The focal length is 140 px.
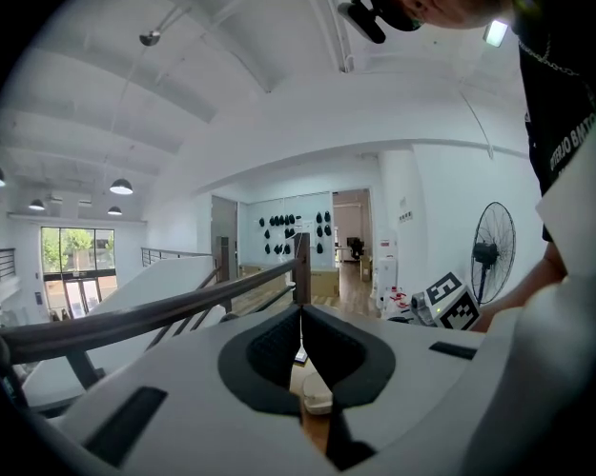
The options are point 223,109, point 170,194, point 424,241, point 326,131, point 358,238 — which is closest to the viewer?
point 424,241

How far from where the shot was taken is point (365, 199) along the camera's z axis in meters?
4.68

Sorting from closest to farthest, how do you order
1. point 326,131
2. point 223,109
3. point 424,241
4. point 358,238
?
point 424,241
point 326,131
point 223,109
point 358,238

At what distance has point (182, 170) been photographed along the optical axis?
2.46 metres

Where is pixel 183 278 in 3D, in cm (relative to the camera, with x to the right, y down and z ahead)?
(-151.5, 54.5, 158.3)

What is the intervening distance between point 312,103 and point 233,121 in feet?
4.56

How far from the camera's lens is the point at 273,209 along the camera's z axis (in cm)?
381.9

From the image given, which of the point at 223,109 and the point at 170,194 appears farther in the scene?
the point at 170,194

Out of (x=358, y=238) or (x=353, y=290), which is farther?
(x=358, y=238)

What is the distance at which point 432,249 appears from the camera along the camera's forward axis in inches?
39.13

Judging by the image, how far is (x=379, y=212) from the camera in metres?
2.83

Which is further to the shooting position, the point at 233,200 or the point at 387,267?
the point at 233,200

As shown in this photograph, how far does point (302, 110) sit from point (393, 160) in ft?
4.80

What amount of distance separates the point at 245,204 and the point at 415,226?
13.187 ft

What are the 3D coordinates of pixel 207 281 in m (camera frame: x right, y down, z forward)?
(-1.314, 0.636, 1.850)

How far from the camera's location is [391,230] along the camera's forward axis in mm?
2089

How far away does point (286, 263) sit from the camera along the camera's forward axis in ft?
3.82

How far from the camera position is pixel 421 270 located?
113.3 centimetres

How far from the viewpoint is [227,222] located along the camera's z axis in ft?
11.57

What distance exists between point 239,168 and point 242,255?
105.20 inches

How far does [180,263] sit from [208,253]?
4.580 ft

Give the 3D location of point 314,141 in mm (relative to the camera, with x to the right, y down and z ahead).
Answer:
(176, -1052, 1377)

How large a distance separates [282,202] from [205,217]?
1.93 metres
